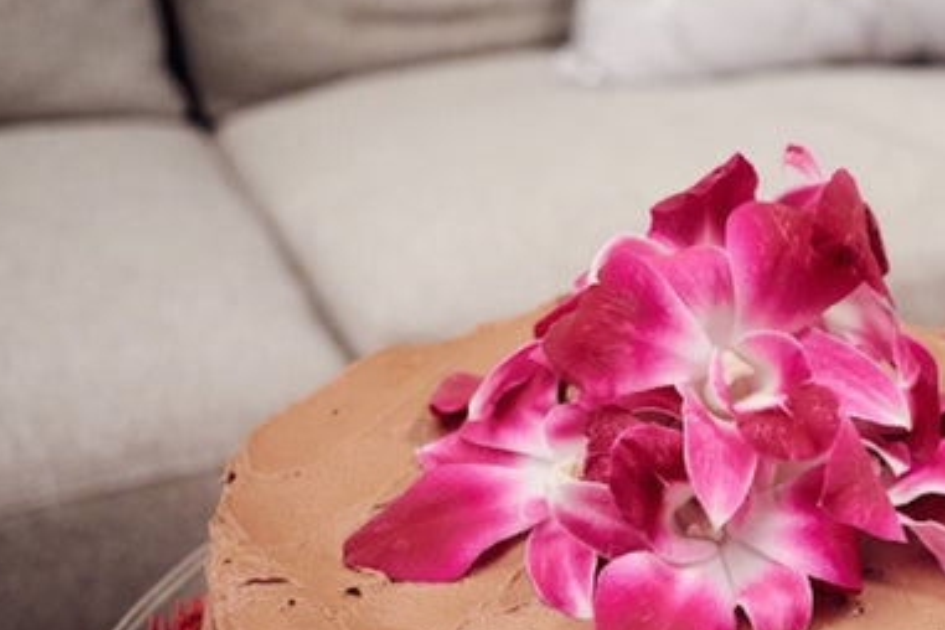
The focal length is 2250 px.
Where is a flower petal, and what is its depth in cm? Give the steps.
Position in the image: (447, 522)
Edges: (346, 561), (539, 484)
Size in pixels = √((539 − 346)² + (561 − 484)²) = 208 px
Physical size ≈ 5.2 cm
Distance from the camera = focal length × physical size ÷ size in pixels = 2250 × 5.2 ÷ 208 = 56.2 cm
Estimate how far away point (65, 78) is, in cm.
114.0
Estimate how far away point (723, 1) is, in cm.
110.5
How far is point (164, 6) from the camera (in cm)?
121.9
